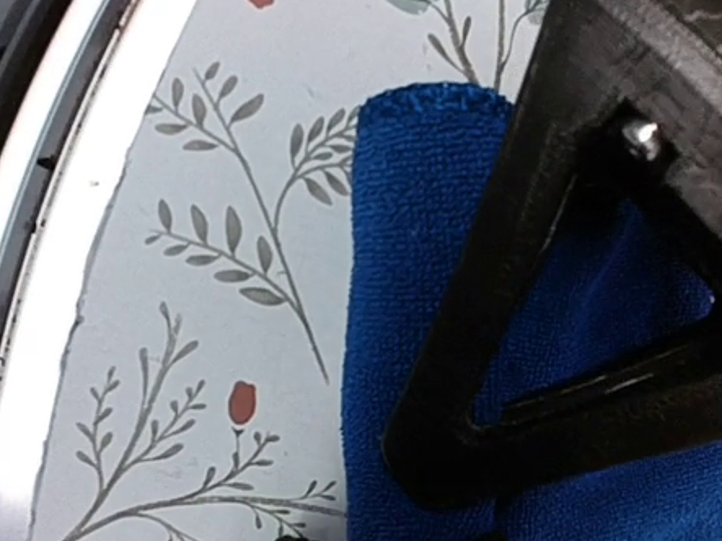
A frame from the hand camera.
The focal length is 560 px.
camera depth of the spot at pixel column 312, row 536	0.106 meters
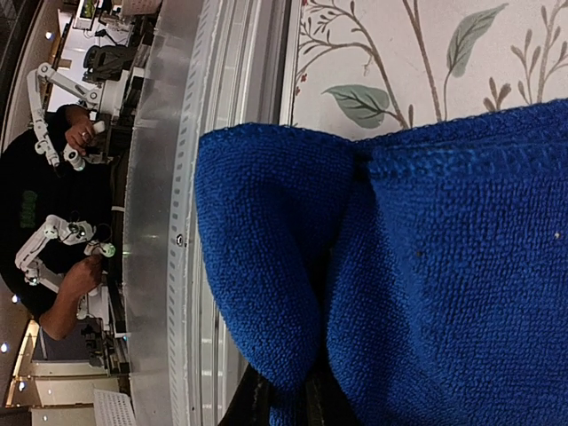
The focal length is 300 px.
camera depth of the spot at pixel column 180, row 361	0.240 meters
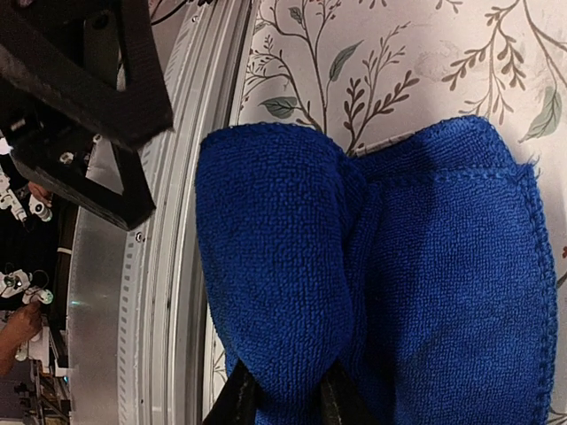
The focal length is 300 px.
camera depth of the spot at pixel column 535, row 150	0.078 meters
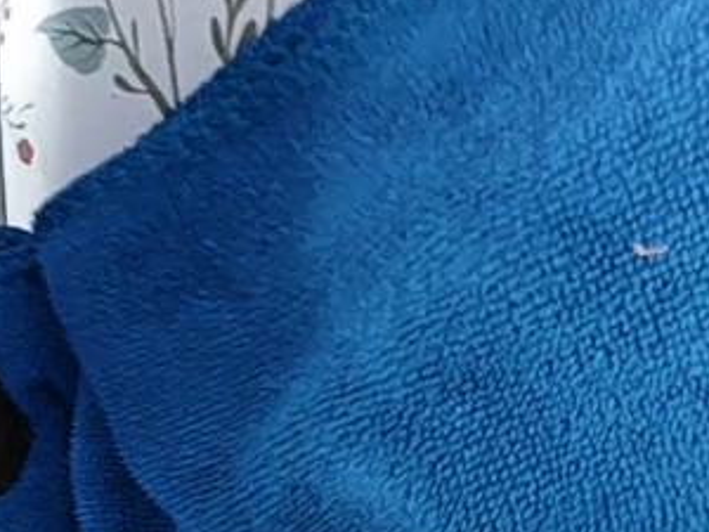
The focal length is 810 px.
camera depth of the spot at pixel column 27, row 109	0.176 meters
